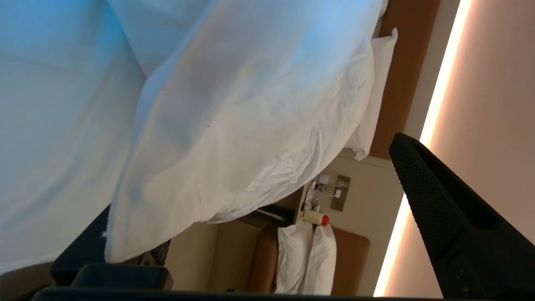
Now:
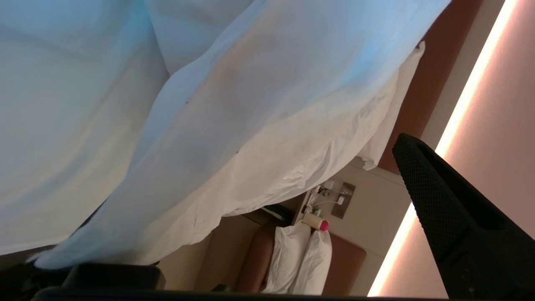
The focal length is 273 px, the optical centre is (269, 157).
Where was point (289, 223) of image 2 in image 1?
[290, 222]
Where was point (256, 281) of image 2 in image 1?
[266, 284]
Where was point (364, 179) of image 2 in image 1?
[358, 169]
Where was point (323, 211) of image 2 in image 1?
[322, 206]
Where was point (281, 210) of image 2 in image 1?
[281, 211]
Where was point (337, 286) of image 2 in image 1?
[346, 278]
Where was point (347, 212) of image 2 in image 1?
[346, 204]
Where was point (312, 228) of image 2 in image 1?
[314, 224]
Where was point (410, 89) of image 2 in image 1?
[389, 76]
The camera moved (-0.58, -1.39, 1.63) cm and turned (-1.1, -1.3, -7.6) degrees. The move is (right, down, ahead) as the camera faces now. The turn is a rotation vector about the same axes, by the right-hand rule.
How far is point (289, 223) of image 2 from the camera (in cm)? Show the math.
Match in image 1: (290, 222)
Lens distortion: small
Without the rotation = (290, 222) rotated by (1.1, 1.3, 7.6) degrees = (288, 219)
Parallax in y = 219 - 223 = -4 px, too small to triangulate
Depth ≈ 156.0 cm
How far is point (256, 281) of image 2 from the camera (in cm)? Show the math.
Match in image 1: (266, 284)
Lens distortion: small
Without the rotation = (266, 284) rotated by (1.1, 1.3, 7.6) degrees = (256, 277)
Parallax in y = 277 - 281 = -4 px, too small to triangulate
Depth ≈ 152.0 cm
